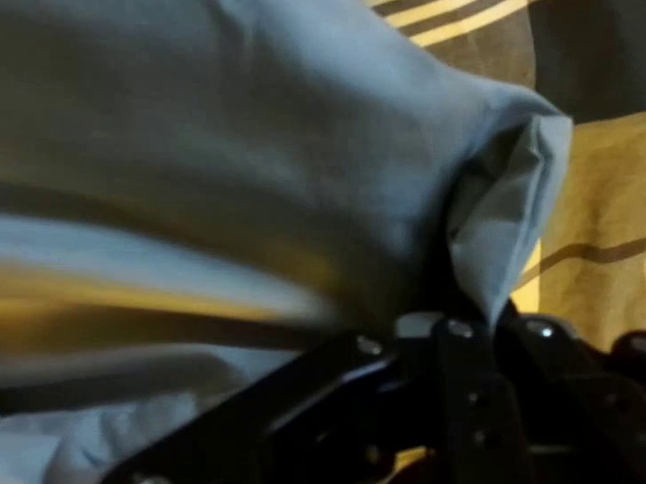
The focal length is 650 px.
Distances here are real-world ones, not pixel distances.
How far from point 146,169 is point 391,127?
67 mm

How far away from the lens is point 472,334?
125mm

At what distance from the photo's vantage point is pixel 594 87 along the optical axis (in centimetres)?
28.4

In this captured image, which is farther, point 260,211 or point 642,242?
point 642,242

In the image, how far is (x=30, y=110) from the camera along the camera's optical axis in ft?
0.559

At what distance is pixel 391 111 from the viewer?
0.518 ft

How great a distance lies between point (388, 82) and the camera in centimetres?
15.8

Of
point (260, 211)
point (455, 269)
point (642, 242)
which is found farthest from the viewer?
point (642, 242)

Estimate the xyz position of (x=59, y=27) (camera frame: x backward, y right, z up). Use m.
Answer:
(-0.161, -0.065, 0.053)

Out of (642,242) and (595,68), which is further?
(642,242)

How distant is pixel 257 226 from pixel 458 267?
5.9 centimetres

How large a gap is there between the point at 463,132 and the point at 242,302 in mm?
76

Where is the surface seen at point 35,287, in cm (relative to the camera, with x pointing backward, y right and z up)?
(-17.5, -7.6, -1.2)

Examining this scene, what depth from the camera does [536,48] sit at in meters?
0.268

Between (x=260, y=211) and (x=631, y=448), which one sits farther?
(x=260, y=211)

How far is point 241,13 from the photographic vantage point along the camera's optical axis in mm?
158

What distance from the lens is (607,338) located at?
1.219ft

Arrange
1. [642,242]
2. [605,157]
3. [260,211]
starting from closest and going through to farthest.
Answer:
[260,211] → [605,157] → [642,242]

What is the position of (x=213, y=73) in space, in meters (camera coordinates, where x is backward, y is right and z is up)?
(-0.164, -0.027, 0.043)

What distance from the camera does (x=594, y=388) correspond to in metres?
0.099

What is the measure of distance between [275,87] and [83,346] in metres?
0.095

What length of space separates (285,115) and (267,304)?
0.177 feet
